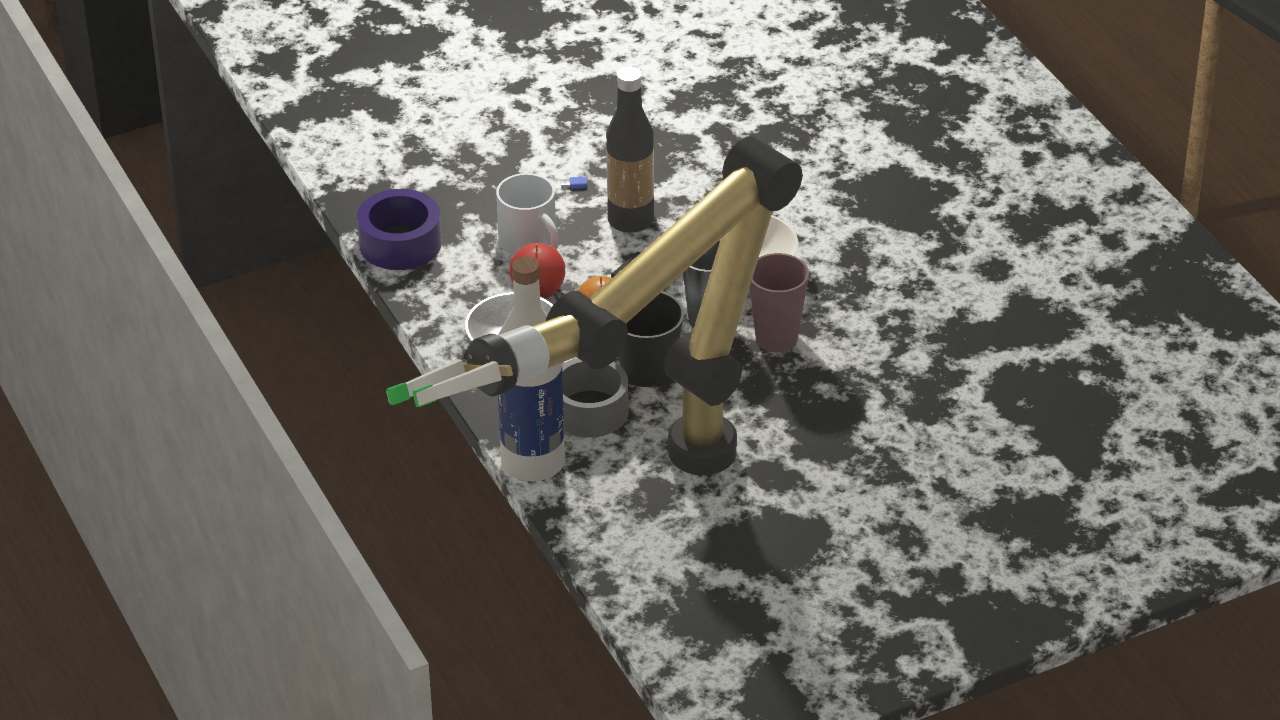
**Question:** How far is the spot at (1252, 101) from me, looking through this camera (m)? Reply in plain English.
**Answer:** 5.54 m.

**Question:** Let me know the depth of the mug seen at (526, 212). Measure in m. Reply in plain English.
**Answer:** It's roughly 4.26 m from the lens.

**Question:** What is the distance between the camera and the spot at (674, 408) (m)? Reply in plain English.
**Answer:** The camera is 4.09 m from the spot at (674, 408).

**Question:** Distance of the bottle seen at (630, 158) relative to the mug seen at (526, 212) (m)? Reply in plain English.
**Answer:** About 0.15 m, straight-line.

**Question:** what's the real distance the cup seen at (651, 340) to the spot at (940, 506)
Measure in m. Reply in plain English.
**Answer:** Somewhere around 0.40 m.

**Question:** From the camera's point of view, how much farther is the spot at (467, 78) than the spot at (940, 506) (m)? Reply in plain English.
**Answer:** Around 0.64 m deeper.

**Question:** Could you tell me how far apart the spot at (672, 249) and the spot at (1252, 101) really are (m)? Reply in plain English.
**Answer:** That's roughly 2.07 m.

